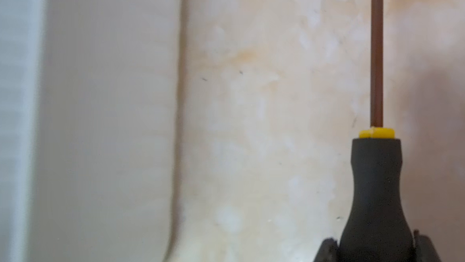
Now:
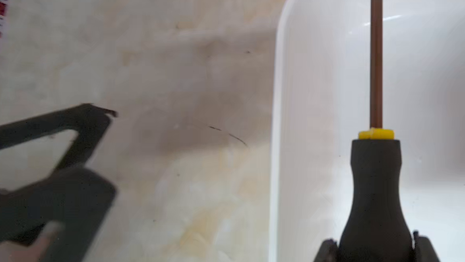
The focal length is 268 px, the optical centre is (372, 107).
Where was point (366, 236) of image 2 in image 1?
on the gripper
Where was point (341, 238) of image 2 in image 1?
on the gripper
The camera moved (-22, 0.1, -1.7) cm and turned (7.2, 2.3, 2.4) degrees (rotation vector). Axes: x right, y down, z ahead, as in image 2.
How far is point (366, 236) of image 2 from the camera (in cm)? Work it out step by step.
Match in image 1: it moves with the camera, so can't triangulate
Depth by eye ≈ 7.7 cm
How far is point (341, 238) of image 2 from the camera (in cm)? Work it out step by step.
Match in image 1: it moves with the camera, so can't triangulate
Depth by eye ≈ 8.1 cm
